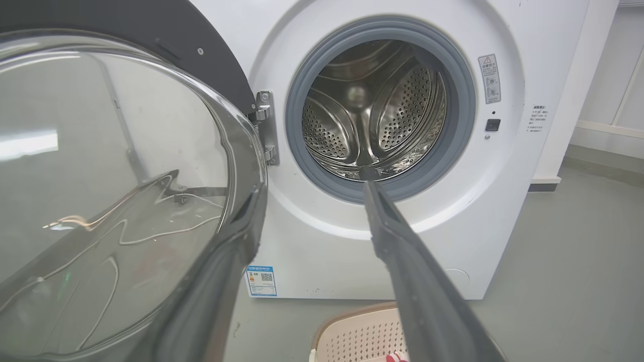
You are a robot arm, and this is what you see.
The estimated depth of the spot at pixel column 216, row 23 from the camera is 381 mm.
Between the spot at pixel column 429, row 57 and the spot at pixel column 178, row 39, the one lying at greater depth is the spot at pixel column 429, row 57.
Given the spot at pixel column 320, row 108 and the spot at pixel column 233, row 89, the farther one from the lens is the spot at pixel column 320, row 108.
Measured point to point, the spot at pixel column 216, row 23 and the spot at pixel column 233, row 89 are 129 mm apart.
